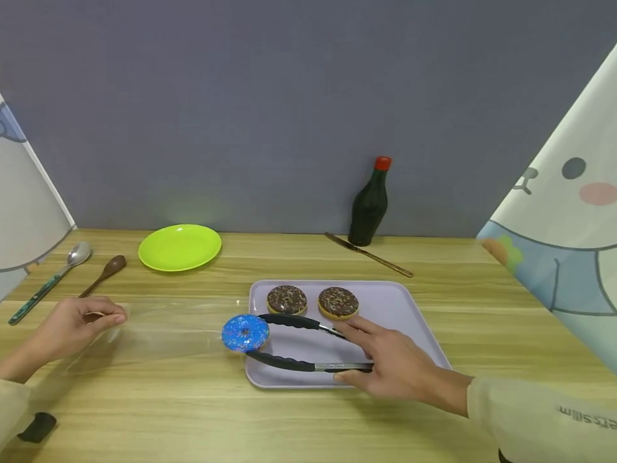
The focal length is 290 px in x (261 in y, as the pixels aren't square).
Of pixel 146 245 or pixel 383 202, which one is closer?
pixel 146 245

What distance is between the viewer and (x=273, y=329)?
0.516 meters

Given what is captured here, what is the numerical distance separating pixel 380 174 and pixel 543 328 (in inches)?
16.39

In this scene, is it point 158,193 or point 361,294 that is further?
point 158,193

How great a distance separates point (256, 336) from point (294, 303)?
0.110 m

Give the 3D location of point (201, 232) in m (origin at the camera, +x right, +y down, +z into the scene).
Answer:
(-0.230, 0.003, 0.604)

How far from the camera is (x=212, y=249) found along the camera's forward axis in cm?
60.0

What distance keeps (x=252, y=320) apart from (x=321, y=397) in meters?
0.147

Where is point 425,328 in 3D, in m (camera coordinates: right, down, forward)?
(0.193, 0.179, 0.508)

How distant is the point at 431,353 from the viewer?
0.473 meters

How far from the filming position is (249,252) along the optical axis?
0.633 meters

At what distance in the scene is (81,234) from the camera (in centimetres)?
62.9

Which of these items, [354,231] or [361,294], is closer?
[361,294]

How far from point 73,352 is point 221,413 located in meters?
0.205

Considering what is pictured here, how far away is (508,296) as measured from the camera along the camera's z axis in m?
0.610

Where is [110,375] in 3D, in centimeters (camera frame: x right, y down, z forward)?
(-27.6, 22.4, 37.7)

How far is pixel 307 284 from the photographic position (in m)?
0.567

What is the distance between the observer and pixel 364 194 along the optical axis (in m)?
0.647

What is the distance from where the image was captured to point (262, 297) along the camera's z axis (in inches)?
20.53

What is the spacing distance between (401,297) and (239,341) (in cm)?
31.9

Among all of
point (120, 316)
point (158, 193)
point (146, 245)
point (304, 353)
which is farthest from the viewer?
point (158, 193)

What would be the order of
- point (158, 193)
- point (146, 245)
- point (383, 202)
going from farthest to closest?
1. point (158, 193)
2. point (383, 202)
3. point (146, 245)

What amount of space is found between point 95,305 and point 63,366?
11.5 centimetres
